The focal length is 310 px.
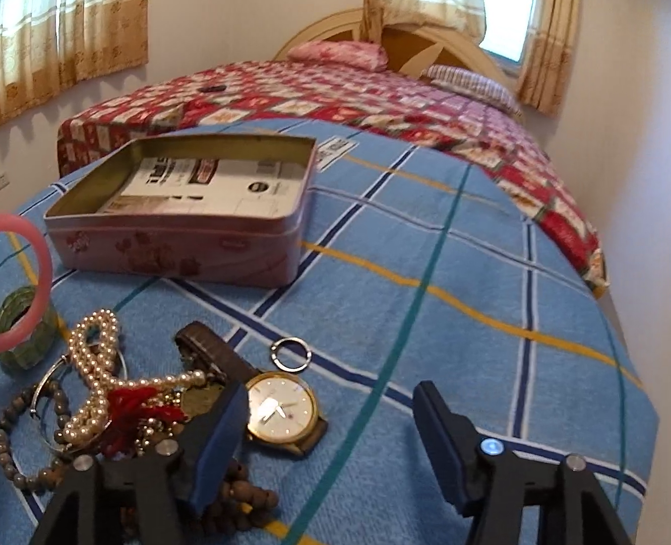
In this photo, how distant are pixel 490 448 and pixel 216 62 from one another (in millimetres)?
3000

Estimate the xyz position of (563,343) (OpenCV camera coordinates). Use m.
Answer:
(0.153, 0.042, 0.160)

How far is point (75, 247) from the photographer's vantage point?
0.533 ft

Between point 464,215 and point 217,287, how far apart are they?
0.220m

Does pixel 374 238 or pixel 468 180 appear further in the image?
pixel 468 180

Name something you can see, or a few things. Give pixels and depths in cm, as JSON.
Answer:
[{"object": "blue plaid blanket", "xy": [439, 276], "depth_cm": 20.2}, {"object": "gold wristwatch", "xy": [280, 407], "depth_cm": 12.0}]

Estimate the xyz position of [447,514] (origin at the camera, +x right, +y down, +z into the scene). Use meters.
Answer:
(0.047, 0.096, 0.090)

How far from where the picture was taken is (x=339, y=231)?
233 mm

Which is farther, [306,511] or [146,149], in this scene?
[146,149]

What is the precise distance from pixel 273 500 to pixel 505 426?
0.380 feet

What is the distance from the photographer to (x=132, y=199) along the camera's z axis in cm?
24.4

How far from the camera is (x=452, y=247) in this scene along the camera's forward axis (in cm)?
23.1

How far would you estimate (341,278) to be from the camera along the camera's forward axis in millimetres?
195

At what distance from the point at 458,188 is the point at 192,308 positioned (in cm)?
27.8

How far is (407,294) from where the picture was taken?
187mm

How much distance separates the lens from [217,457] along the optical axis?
0.072 metres

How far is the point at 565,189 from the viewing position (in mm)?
596

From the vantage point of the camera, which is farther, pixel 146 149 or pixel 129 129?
pixel 129 129
